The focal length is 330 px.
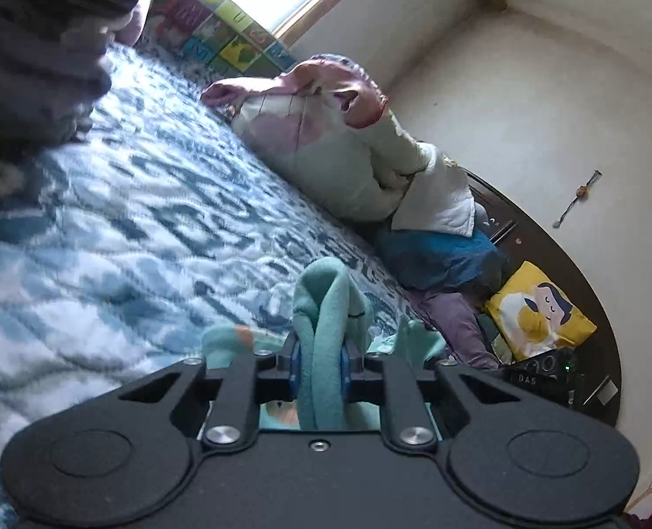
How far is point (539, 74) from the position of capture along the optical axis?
132.0 centimetres

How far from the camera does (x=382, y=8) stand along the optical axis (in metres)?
1.439

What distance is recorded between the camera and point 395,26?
5.116 ft

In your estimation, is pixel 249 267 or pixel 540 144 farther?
pixel 540 144

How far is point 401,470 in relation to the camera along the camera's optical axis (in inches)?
2.01

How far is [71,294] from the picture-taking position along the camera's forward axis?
138mm

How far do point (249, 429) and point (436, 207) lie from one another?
43.35 inches

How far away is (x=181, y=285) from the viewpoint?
0.230 metres

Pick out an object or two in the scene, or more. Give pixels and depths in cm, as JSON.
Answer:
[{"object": "blue-and-white patterned quilt", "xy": [151, 228], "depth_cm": 24.7}, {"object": "soft mint-green fleece garment", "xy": [325, 333], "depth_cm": 13.3}]

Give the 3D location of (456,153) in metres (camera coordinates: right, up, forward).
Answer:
(0.680, 0.575, 1.538)

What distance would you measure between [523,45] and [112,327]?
2.313m

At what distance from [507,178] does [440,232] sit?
64.6 centimetres

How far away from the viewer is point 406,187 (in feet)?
3.443

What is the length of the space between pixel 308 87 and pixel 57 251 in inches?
33.79

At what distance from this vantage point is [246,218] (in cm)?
43.1

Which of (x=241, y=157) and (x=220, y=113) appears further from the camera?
(x=220, y=113)

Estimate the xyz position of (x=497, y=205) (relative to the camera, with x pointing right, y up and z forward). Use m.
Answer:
(0.765, 0.262, 1.294)

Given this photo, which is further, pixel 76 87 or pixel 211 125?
pixel 211 125
